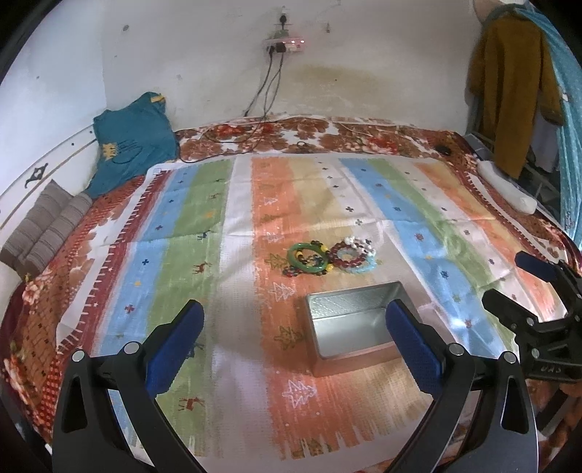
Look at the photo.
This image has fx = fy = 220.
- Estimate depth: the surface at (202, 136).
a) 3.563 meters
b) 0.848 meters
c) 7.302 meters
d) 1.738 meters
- b
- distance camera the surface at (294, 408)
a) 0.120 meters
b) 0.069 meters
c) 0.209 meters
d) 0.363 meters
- c
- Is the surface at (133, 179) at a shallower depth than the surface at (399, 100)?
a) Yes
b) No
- a
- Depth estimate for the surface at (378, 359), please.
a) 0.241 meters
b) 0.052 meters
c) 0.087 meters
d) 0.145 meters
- a
